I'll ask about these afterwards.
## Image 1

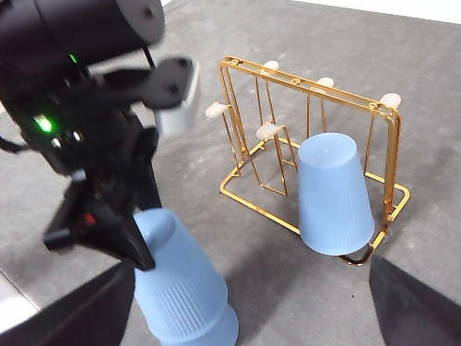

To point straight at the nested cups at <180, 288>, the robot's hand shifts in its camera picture down.
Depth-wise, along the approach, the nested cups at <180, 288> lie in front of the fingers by 0.191 m.
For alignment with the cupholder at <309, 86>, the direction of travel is right.
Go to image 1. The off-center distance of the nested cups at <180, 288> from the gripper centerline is 0.062 m to the left.
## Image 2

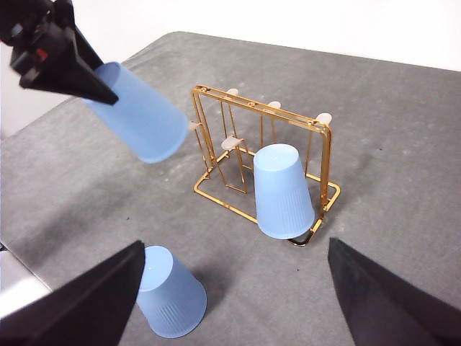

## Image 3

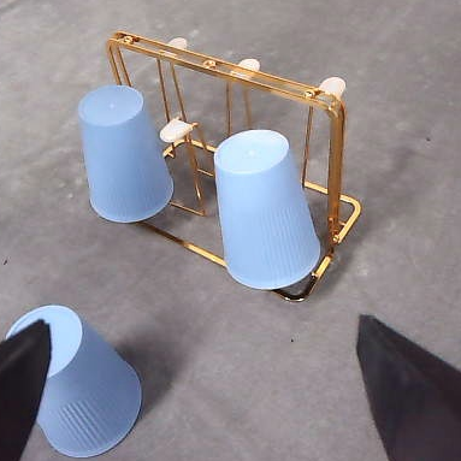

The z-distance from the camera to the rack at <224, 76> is 0.420 m.
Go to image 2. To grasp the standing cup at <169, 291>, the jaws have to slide left.
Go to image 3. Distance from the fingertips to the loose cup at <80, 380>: 0.271 m.
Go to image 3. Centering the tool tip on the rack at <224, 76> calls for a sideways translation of 0.016 m to the right.
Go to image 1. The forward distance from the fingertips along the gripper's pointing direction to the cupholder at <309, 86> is 0.331 m.
